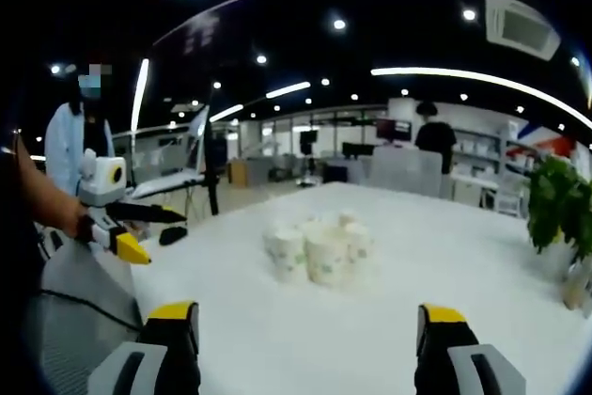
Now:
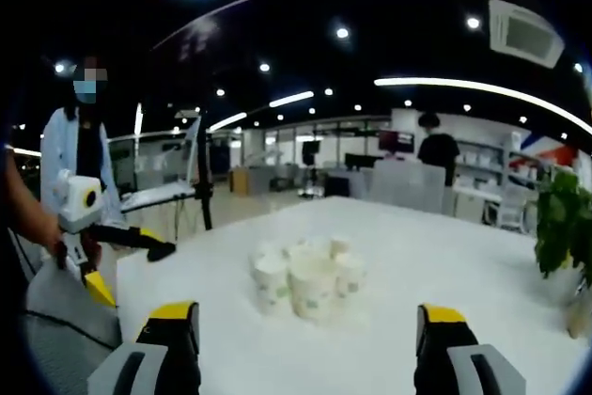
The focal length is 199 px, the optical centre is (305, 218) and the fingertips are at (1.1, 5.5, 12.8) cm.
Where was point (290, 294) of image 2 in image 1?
[306, 261]
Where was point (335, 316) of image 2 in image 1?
[347, 281]
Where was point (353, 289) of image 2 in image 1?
[363, 255]
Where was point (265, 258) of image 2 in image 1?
[282, 229]
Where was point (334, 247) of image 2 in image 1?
[343, 220]
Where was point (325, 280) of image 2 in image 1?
[338, 246]
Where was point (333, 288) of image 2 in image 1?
[345, 254]
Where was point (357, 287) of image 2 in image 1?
[366, 254]
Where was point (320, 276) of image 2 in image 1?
[333, 241]
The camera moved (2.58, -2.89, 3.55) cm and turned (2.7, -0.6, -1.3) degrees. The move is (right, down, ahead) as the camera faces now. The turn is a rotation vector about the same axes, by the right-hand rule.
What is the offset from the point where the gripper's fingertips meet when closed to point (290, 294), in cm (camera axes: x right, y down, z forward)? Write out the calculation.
Same point in image 1: (306, 261)
Lens distortion: too large to triangulate
Depth ≈ 29.2 cm
Right of the camera ≈ -2.2 cm
Down from the camera ≈ 11.9 cm
From the fingertips = (right, down, depth) - fingertips = (-2.2, 11.9, 29.2) - (1.1, 5.5, 12.8) = (-3.3, 6.4, 16.4) cm
Between the fingers? no
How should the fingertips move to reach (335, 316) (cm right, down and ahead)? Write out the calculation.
Same point in image 1: (347, 281)
Lens distortion: too large to triangulate
Depth ≈ 28.8 cm
Right of the camera ≈ 4.9 cm
Down from the camera ≈ 15.7 cm
From the fingertips = (right, down, depth) - fingertips = (4.9, 15.7, 28.8) - (1.1, 5.5, 12.8) = (3.8, 10.2, 16.0) cm
Between the fingers? no
